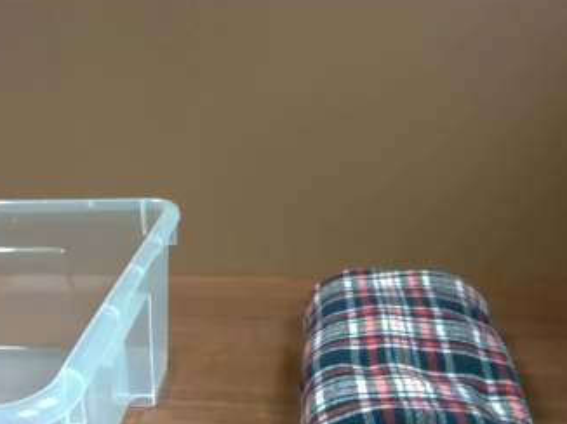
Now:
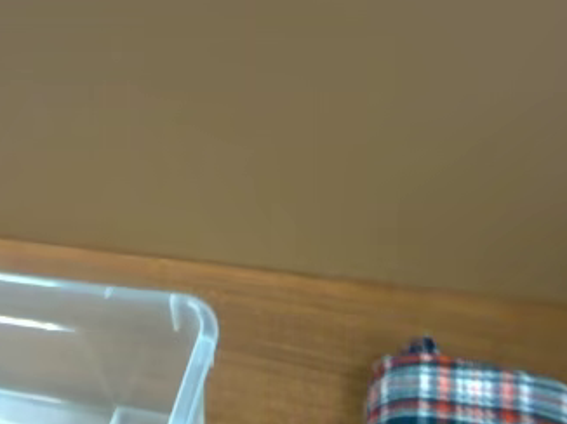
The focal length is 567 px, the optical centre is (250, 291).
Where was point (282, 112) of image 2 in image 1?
[218, 119]
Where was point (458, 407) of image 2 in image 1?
[376, 291]
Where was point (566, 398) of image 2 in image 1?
[458, 283]
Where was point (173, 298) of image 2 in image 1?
[143, 203]
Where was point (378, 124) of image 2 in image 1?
[288, 123]
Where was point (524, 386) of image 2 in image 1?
[424, 276]
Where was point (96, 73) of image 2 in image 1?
[78, 98]
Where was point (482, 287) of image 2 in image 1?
[388, 268]
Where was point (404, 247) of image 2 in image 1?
[321, 235]
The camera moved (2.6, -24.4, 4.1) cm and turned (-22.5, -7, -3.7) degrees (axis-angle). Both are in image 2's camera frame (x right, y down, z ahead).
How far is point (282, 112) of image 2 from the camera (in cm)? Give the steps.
Same point in image 1: (218, 119)
Lens distortion: small
Without the rotation = (218, 119) rotated by (22.5, 7, 3.7) degrees = (311, -175)
Parallax in y = -175 - 112 = -287 px
Pixels from centre = -175 - 291 = -466 px
Depth = (focal length * move down - pixels from centre * move ahead) / parallax = (567 * (-24.4) - (-466) * 4.1) / (-287) = (-13834.8 - (-1910.6)) / (-287) = -11924.2 / (-287) = 41.5 cm
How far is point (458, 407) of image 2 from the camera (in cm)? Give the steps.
Same point in image 1: (376, 291)
Lens distortion: small
Without the rotation = (376, 291) rotated by (22.5, 7, 3.7) degrees = (473, 63)
Parallax in y = 63 - 407 = -344 px
Pixels from centre = 63 - 291 = -228 px
Depth = (focal length * move down - pixels from centre * move ahead) / parallax = (567 * (-24.4) - (-228) * 4.1) / (-344) = (-13834.8 - (-934.8)) / (-344) = -12900 / (-344) = 37.5 cm
